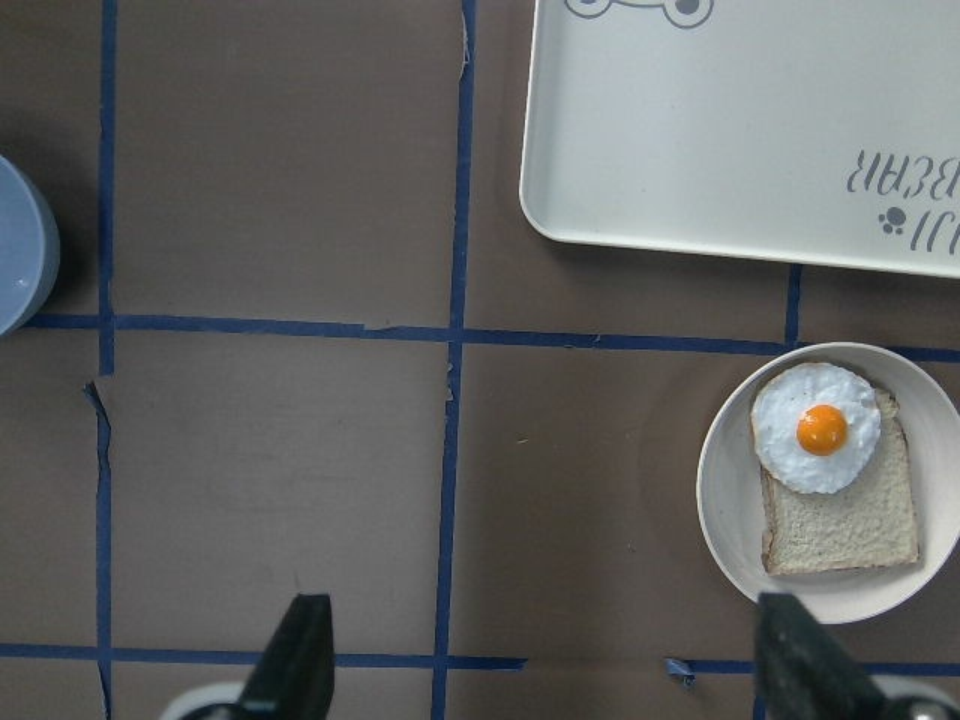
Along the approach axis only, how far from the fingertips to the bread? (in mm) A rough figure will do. 326 millimeters
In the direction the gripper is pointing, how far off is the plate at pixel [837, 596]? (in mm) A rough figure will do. 328 millimeters
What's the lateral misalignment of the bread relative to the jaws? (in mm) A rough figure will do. 257 millimeters right
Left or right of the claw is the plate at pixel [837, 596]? right
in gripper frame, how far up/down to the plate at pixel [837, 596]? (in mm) 148 millimeters down
